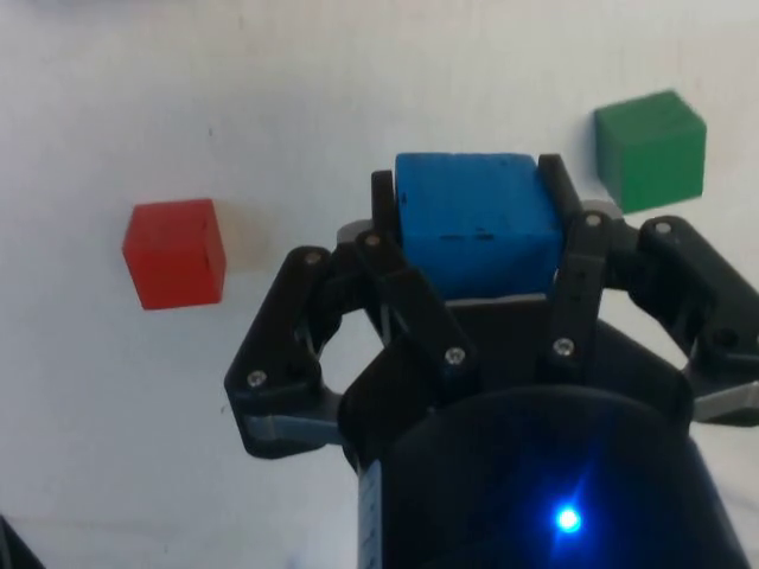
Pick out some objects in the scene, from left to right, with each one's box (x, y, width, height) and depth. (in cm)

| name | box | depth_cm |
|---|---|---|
| red cube | [122, 199, 105, 110] | 43.1 |
| green cube | [595, 91, 112, 122] | 42.3 |

